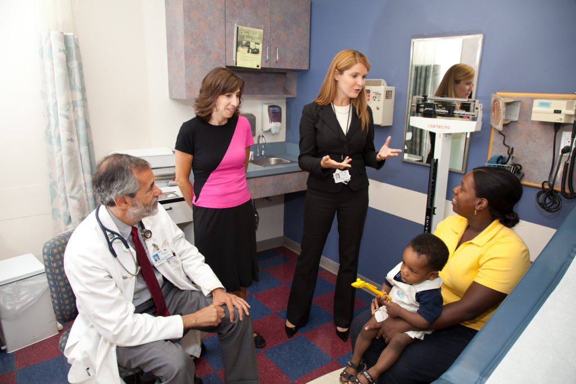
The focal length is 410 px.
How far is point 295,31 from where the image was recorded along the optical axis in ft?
11.2

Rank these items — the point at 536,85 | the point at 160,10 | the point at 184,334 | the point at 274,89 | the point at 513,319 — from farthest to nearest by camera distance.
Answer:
the point at 274,89 → the point at 160,10 → the point at 536,85 → the point at 184,334 → the point at 513,319

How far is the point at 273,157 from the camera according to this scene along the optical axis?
12.5 ft

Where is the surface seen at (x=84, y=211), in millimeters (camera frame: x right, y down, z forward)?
(-1400, 136, 2830)

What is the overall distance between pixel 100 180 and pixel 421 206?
81.0 inches

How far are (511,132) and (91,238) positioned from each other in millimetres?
2167

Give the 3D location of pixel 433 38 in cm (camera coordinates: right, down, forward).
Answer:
(91, -96, 257)

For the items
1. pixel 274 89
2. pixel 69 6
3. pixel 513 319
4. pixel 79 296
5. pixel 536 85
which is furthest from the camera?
pixel 274 89

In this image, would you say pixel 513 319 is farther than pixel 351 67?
No

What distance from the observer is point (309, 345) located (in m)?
2.58

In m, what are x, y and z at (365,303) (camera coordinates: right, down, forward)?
(0.59, 0.84, 3.11)

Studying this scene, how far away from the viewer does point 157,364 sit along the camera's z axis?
1.59 metres

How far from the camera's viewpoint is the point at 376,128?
309 cm

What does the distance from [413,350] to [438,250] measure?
43 centimetres

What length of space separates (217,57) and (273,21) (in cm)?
59

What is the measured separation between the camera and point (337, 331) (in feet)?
8.76

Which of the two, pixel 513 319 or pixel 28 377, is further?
pixel 28 377

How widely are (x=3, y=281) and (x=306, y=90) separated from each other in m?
2.63

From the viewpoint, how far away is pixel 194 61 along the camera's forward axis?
9.75ft

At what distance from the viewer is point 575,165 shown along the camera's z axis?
6.79ft

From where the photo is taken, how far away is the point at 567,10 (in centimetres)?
200

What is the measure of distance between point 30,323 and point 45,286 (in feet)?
0.80

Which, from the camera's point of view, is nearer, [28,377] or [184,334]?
[184,334]
